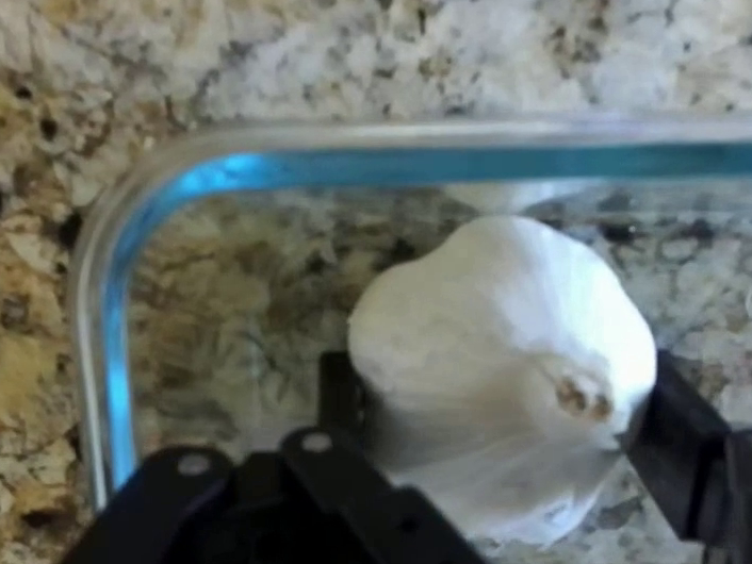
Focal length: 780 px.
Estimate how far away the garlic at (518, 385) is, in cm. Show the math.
Real size ≈ 5.6 cm
Edge pixels: (361, 299), (618, 440)
Size in pixels = √((618 - 361)² + (440 - 299)²) = 293 px
Distance = focal length · real size / size in pixels = 780 · 5.6 / 293 = 14.9 cm
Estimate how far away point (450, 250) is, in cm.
15.7
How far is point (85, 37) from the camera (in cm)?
16.7
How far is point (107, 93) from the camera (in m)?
0.170
